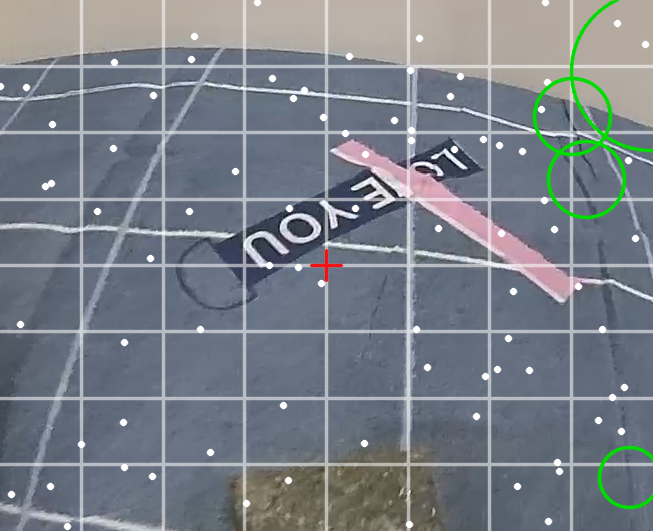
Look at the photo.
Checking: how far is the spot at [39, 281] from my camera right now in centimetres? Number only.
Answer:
21.3
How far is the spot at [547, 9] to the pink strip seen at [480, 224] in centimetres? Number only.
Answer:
17.5
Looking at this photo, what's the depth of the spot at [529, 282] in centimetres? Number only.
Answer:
22.5
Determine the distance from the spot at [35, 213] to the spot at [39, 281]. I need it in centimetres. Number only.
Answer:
4.8
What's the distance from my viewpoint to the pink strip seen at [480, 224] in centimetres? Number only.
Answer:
24.6
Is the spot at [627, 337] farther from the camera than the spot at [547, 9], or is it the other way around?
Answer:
spot at [547, 9]
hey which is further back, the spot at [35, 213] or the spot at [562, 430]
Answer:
spot at [35, 213]
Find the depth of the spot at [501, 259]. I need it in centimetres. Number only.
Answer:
23.2
